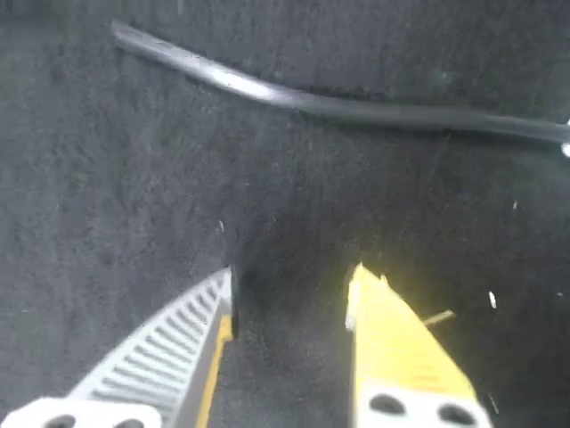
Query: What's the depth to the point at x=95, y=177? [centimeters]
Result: 12.0 cm
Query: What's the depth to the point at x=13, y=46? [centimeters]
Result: 11.2 cm
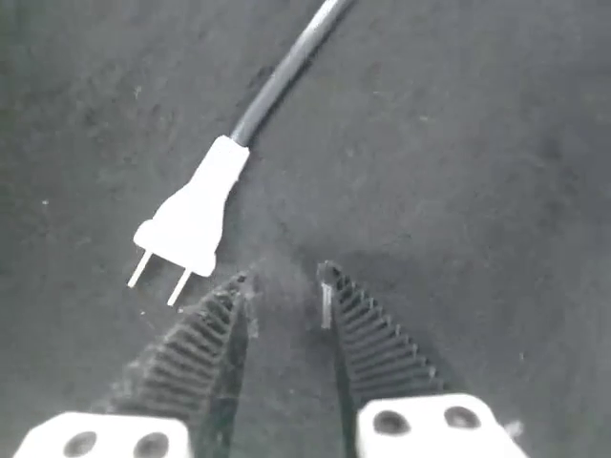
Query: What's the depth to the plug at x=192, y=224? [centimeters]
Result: 13.3 cm
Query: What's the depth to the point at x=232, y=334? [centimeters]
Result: 10.4 cm
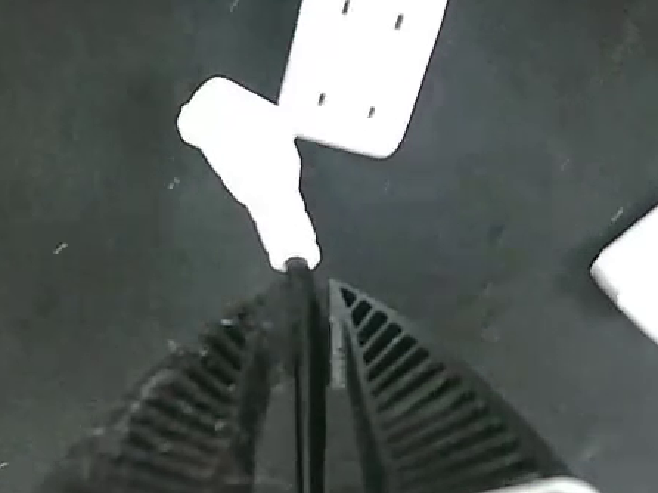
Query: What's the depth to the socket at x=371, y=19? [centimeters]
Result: 14.9 cm
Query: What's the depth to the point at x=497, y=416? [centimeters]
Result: 9.4 cm
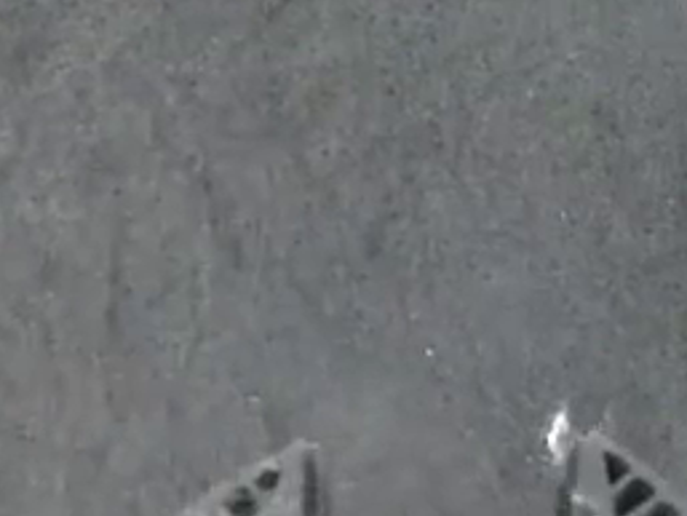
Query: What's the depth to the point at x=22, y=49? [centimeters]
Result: 24.8 cm
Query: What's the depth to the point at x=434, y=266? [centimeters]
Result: 22.4 cm
